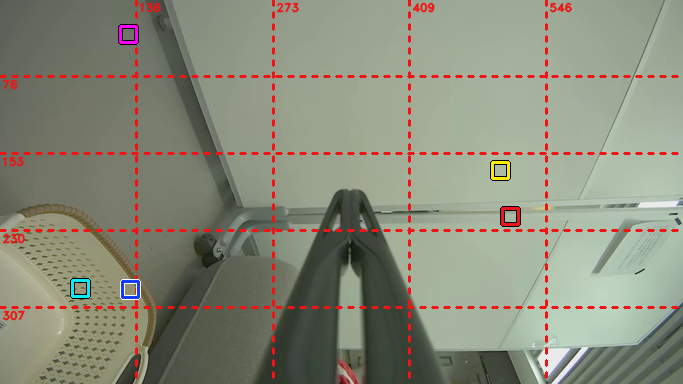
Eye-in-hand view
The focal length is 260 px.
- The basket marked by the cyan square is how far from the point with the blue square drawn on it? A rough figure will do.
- ~88mm.
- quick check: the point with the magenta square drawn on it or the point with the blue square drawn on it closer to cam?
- The point with the blue square drawn on it.
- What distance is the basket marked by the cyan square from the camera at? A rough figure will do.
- ~404mm.
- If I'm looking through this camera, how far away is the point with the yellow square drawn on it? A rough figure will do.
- ~794mm.
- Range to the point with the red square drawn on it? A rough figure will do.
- ~897mm.
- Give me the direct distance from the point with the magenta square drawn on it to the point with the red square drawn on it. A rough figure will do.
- ~1203mm.
